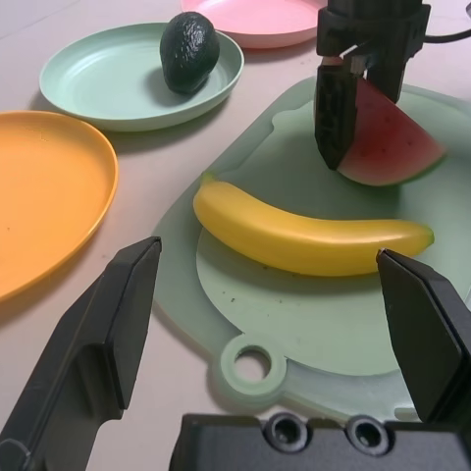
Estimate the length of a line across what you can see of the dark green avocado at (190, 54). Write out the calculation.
True size ≈ 5.3 cm
Edge pixels: (161, 40), (214, 66)
Size in pixels = √((214 - 161)² + (66 - 40)²) = 59 px
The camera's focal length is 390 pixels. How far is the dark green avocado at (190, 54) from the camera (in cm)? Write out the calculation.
Distance from the camera = focal length · true size / size in pixels = 390 · 5.3 / 59 = 35.0 cm
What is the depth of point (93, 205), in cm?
26.5
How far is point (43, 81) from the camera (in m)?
0.348
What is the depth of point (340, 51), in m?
0.245
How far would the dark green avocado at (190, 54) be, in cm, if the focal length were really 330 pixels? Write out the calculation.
Distance from the camera = focal length · true size / size in pixels = 330 · 5.3 / 59 = 29.6 cm
